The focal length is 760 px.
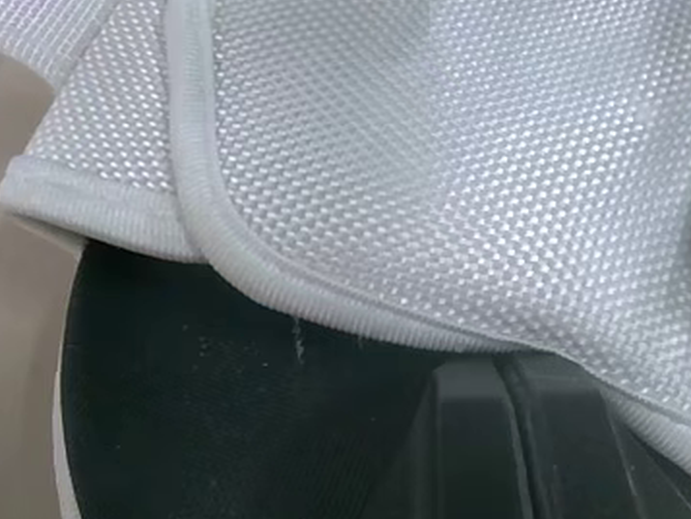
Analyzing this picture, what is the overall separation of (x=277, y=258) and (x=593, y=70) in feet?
0.182

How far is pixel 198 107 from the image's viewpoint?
0.369 feet

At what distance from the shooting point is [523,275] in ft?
0.312

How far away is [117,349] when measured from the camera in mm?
110

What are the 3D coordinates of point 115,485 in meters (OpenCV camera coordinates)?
(-0.030, 0.029, 0.100)

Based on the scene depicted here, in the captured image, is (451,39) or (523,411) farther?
(451,39)

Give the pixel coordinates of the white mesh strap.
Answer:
(469, 109)

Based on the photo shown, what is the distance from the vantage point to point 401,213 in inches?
3.95

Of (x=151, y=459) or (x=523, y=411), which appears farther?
(x=151, y=459)

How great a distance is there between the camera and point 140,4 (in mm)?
124

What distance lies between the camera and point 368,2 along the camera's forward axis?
0.392 feet

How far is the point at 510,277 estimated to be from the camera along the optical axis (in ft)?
0.311

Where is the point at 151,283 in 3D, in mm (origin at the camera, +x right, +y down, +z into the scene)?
(-28, 4, 114)

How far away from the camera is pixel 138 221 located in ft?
0.365

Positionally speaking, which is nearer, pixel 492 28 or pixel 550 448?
pixel 550 448

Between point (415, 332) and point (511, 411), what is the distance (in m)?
0.028

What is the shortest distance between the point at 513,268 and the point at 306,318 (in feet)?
0.092
